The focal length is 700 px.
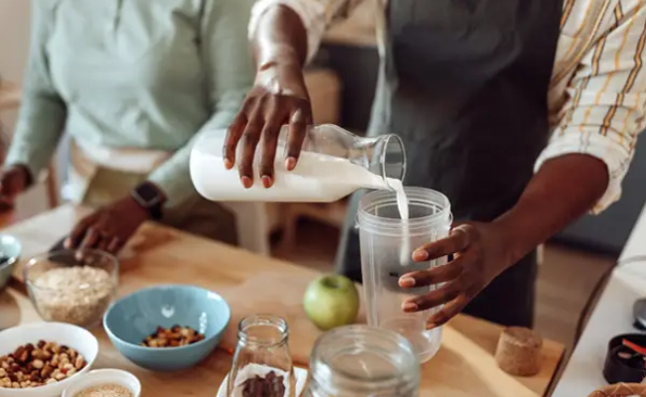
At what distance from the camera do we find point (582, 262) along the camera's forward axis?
305 cm

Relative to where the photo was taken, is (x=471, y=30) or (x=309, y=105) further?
(x=471, y=30)

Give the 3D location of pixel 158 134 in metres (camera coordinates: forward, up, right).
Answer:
(1.58, 0.15, -0.37)

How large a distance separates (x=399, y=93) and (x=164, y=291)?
22.7 inches

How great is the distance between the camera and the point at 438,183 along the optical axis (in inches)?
53.1

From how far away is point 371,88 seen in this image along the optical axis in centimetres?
312

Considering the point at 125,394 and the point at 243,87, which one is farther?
the point at 243,87

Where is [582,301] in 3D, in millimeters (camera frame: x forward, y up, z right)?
(2777, -409, 1032)

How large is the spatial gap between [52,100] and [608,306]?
4.52 feet

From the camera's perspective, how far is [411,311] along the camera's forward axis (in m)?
0.88

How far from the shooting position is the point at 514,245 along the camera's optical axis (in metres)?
0.99

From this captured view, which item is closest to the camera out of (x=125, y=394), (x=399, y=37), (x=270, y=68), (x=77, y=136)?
(x=125, y=394)

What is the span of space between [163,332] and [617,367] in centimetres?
67

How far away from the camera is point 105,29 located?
62.6 inches

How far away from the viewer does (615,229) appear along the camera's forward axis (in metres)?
2.93

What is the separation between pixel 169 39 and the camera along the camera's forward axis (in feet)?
5.00

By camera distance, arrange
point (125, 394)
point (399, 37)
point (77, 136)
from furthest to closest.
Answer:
point (77, 136) → point (399, 37) → point (125, 394)

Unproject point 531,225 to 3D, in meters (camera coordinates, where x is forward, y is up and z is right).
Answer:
(1.01, -0.04, 0.30)

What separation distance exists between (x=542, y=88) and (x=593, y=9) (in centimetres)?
17

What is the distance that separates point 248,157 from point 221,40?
2.15 feet

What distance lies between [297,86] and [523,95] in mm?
455

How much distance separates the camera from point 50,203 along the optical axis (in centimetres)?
251

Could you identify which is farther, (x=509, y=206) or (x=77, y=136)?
(x=77, y=136)
